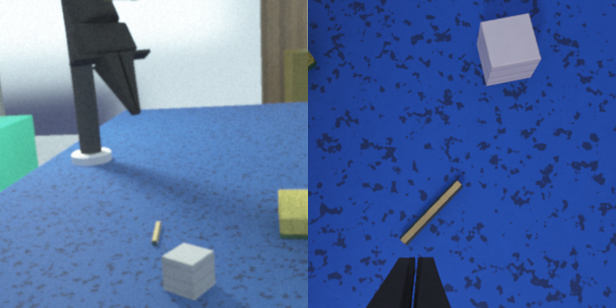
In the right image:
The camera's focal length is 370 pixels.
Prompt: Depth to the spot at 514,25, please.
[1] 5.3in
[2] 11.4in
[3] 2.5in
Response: 2

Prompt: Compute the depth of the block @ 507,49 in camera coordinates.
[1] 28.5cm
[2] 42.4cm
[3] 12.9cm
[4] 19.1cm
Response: 1

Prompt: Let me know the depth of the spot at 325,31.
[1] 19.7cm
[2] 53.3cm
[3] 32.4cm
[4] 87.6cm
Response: 3

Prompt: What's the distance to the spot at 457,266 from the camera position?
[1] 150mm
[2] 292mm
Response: 2

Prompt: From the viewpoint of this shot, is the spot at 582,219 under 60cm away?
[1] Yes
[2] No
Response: 1

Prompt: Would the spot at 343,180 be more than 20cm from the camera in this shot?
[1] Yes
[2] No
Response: 1

